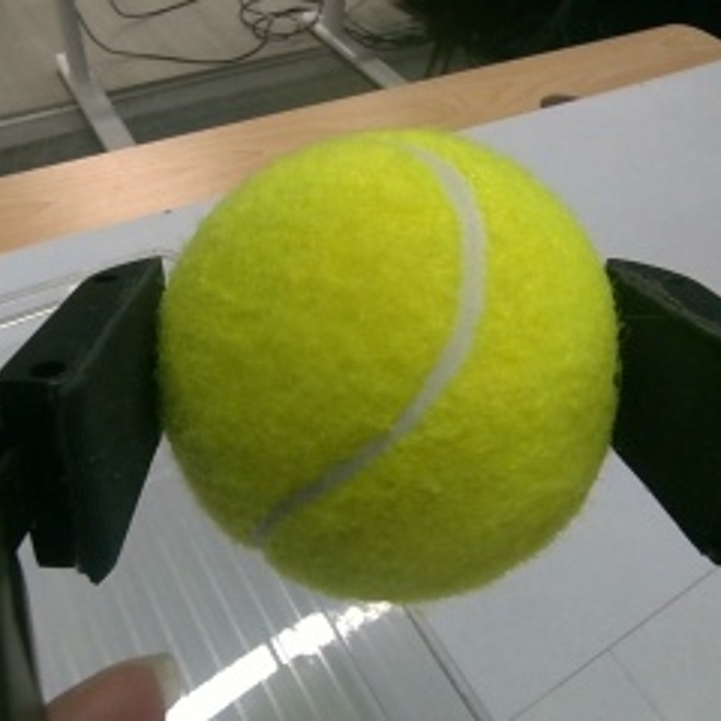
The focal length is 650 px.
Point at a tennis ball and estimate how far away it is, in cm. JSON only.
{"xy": [389, 331], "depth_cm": 8.0}
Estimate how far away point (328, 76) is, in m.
1.956
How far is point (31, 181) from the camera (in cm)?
41.1
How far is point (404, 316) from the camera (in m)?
0.080
